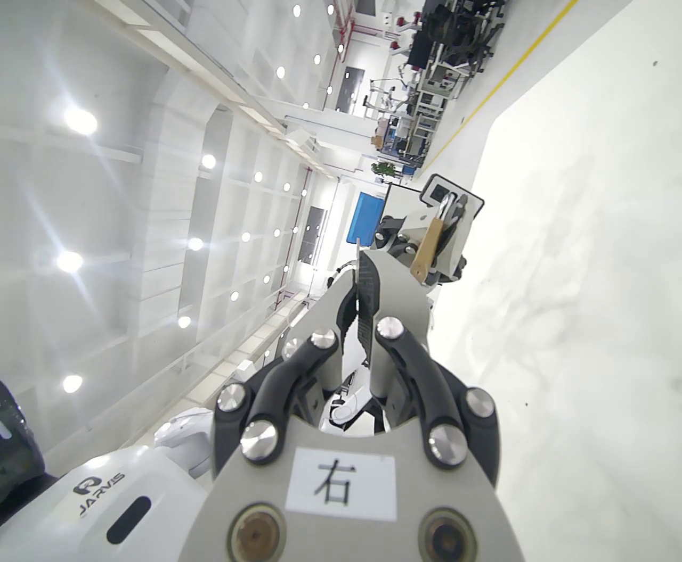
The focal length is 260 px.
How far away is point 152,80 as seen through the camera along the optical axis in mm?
3248

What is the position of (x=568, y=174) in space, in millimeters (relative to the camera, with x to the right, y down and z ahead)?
(267, -112, 295)

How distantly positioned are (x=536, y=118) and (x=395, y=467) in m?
0.525

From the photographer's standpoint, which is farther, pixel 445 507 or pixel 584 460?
pixel 584 460

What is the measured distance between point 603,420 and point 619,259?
0.445 ft

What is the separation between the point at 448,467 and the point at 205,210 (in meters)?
5.423

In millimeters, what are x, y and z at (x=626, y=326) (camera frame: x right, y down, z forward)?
(223, 48, 189)

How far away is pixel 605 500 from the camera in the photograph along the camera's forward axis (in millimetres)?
159

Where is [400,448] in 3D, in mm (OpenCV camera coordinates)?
(15, 51, 69)

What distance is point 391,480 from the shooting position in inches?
2.45

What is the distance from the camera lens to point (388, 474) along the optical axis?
6.3 cm

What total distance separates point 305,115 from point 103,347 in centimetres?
560.9

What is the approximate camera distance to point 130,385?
13.162ft

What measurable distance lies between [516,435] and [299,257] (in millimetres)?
7395

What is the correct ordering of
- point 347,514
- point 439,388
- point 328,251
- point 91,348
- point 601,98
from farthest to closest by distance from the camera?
point 328,251 → point 91,348 → point 601,98 → point 439,388 → point 347,514

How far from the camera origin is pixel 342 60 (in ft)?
21.990

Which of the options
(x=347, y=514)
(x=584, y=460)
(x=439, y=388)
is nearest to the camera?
(x=347, y=514)

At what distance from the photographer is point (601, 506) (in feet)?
0.522

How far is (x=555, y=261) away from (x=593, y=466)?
20.4cm

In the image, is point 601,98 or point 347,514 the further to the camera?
point 601,98

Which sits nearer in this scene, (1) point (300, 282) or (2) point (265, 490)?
(2) point (265, 490)

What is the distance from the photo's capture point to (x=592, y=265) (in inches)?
9.31

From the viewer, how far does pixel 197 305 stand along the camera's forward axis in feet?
16.629
